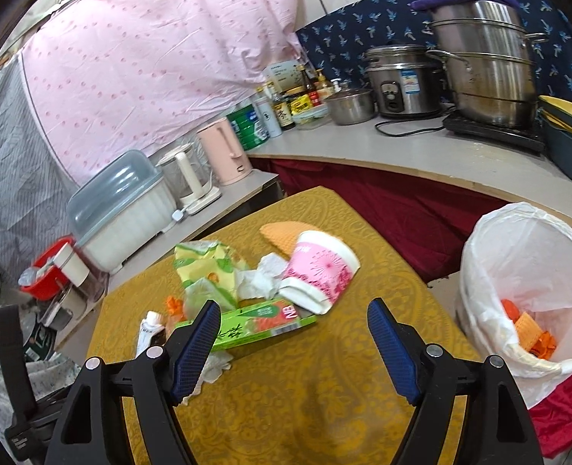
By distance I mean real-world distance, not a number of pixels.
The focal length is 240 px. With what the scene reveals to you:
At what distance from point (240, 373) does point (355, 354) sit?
133 millimetres

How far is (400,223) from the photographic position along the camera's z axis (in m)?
0.649

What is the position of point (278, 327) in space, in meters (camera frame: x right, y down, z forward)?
(-0.008, 0.104, 0.247)

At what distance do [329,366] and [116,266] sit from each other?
2.602 feet

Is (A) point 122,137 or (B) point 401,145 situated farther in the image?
(A) point 122,137

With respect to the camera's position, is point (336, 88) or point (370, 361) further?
point (336, 88)

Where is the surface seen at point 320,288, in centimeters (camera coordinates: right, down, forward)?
(3.8, 6.2, 25.7)

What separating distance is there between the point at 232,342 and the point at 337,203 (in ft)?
1.056

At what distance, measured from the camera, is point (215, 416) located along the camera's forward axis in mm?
201

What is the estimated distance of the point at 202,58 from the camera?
780 mm

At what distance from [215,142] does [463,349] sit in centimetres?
88.1

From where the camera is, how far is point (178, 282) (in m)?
0.442

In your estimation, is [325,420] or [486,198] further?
[486,198]

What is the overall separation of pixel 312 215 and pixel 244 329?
0.266 m

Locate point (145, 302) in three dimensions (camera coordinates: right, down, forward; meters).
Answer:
(-0.306, 0.147, 0.430)

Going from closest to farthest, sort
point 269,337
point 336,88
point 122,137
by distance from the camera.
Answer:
point 269,337 < point 122,137 < point 336,88

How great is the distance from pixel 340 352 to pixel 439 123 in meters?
0.701

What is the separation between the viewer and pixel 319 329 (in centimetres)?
25.4

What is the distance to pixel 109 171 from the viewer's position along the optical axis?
0.640 meters

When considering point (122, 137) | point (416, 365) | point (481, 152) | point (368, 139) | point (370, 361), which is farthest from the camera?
point (122, 137)

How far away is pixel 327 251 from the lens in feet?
0.939

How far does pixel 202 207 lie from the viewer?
30.65 inches

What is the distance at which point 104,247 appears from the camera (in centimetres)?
61.8
